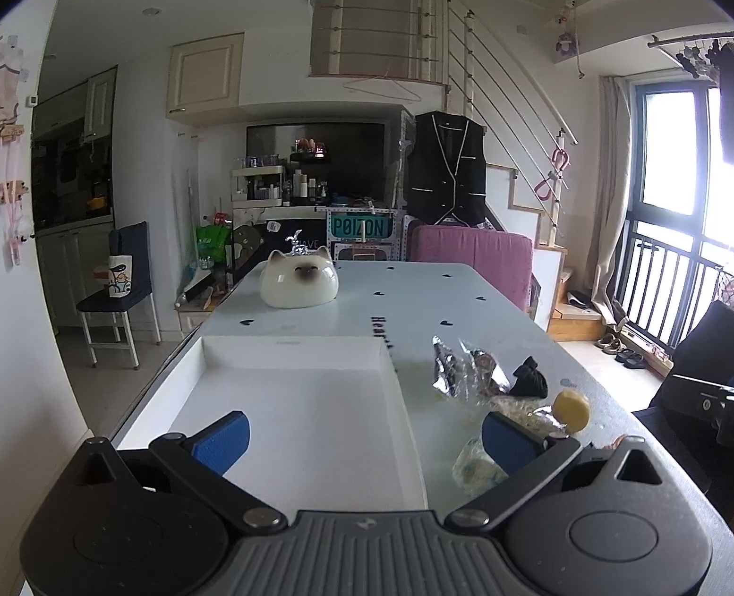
Prompt: Report the depth value at the surface at (354,193). (Unit: metres) Tell me briefly.
Response: 2.39 m.

Prompt: Between the surface at (561,301) and the surface at (235,501), how far is it? (Unit: metres) Tell me briefly.
Response: Around 2.95 m.

Prompt: Distance of the surface at (392,519) from the lens? (Unit: metres) Tell me briefly.
Response: Looks like 0.06 m.

Prompt: Is the surface at (602,115) in excess of 1 m from the lens?
Response: yep

Prompt: What distance is the surface at (235,501) from the camera at? (Unit: metres) Tell me briefly.
Response: The depth is 0.06 m.

Prompt: nearer the camera? the surface at (546,277) or the surface at (345,102)
Tell me briefly.
Response: The surface at (345,102) is closer to the camera.

Prompt: the depth at the surface at (561,301)? (Unit: metres) Tell me briefly.
Response: I'd estimate 2.54 m.

Prompt: How far are the surface at (345,102) and the surface at (546,277) from each other? (Unit: metres) Tell me briefly.
Response: It comes to 1.71 m.

